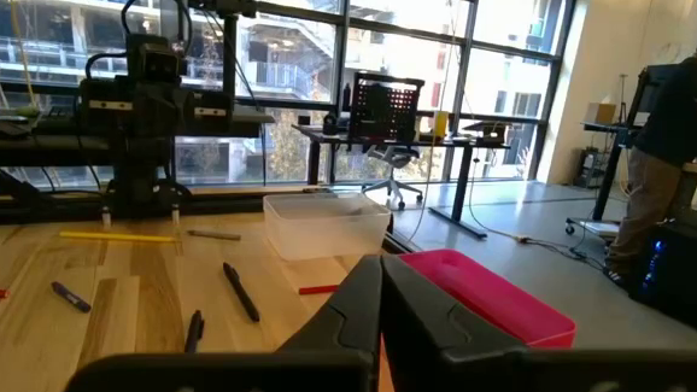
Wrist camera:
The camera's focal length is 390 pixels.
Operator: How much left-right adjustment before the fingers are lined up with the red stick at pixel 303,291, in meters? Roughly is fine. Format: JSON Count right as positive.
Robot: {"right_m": -0.07}
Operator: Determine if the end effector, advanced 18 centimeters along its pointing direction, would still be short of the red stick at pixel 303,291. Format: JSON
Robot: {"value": true}
